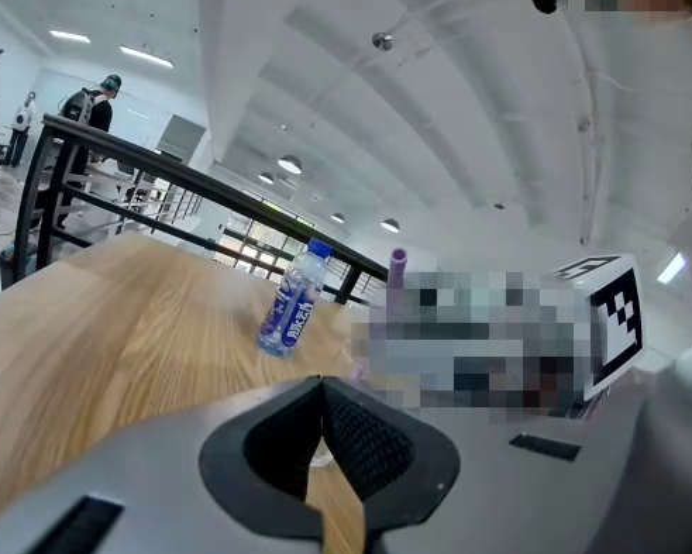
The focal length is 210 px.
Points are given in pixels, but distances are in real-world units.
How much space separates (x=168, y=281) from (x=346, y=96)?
14.351ft

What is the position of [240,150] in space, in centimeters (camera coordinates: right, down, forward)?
(-304.6, -380.5, 528.2)

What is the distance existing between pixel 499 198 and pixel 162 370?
226.65 inches

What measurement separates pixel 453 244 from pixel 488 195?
1.548 meters

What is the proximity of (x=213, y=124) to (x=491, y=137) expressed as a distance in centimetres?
483.4

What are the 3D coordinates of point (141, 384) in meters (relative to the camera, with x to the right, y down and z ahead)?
(-0.211, 0.115, 0.150)

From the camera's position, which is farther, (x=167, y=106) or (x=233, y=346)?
(x=167, y=106)

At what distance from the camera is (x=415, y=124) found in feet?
11.108

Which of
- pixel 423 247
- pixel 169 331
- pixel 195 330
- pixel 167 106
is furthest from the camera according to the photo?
pixel 423 247

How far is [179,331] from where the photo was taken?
10.27 inches

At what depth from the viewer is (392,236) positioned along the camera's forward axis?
6635 millimetres

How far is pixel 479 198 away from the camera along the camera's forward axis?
457.0 cm

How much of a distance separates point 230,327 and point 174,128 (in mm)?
5598

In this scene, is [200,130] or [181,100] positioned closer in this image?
[181,100]

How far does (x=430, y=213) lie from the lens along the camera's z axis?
19.156ft

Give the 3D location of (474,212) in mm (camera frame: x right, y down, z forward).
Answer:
(3326, -1653, 5042)

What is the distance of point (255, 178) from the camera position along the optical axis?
611.8 centimetres

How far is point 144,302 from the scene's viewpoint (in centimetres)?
26.3

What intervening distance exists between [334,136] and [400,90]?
2037mm

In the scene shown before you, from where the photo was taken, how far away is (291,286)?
332 mm

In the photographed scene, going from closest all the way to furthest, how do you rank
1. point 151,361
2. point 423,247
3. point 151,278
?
point 151,361 → point 151,278 → point 423,247

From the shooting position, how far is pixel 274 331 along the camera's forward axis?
337 millimetres
